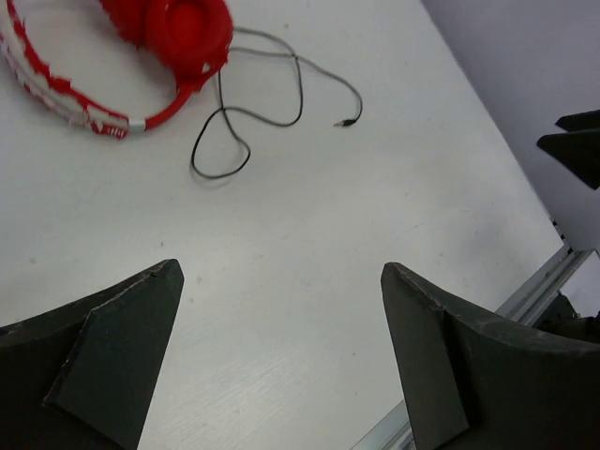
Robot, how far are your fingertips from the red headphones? Approx. 29.0 centimetres
